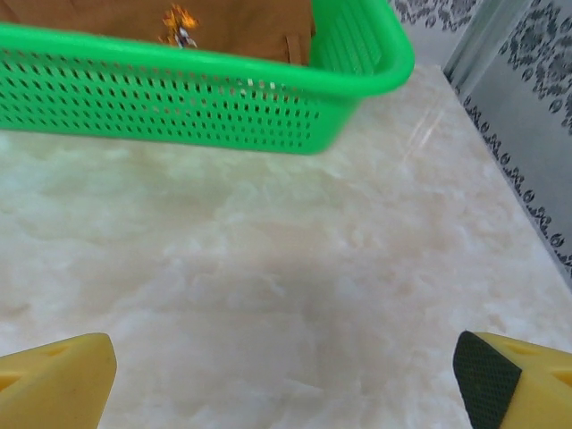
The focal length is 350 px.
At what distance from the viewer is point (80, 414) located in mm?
79

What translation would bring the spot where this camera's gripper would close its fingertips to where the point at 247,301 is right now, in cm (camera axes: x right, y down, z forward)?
(-2.5, 1.7, 12.8)

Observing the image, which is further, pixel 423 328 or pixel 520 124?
pixel 520 124

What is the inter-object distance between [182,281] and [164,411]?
73mm

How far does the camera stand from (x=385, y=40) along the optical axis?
0.270m

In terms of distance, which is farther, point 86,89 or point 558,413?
point 86,89

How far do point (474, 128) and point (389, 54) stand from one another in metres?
0.193

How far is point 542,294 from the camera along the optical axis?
0.269 metres

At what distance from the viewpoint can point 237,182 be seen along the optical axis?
27.9cm

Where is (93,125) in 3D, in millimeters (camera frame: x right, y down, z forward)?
(-143, -69, 259)

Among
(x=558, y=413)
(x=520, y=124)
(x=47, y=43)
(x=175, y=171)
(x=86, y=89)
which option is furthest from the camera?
(x=520, y=124)

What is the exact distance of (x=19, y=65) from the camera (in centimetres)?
20.4

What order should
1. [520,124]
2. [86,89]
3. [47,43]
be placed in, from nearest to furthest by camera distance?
[47,43] → [86,89] → [520,124]

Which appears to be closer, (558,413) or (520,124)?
(558,413)

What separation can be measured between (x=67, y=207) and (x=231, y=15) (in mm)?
183

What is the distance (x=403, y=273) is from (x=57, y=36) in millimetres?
256

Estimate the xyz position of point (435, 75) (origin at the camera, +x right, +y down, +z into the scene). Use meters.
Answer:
(0.194, -0.186, 0.453)

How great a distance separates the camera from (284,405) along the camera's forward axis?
189mm

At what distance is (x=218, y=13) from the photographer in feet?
0.845

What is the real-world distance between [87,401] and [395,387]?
0.176 m

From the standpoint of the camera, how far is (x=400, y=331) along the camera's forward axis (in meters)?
0.229

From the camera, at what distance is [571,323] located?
258mm

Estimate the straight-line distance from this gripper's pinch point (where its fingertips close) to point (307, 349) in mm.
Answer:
125

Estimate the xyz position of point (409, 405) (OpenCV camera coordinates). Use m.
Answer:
(0.072, 0.108, 0.202)

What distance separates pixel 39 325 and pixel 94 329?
2.8cm

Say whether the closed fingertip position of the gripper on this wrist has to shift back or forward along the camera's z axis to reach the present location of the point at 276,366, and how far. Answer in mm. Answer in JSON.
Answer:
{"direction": "forward", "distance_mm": 107}

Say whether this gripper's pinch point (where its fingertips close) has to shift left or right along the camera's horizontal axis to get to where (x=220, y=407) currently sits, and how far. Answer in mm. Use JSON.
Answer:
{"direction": "left", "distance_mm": 35}
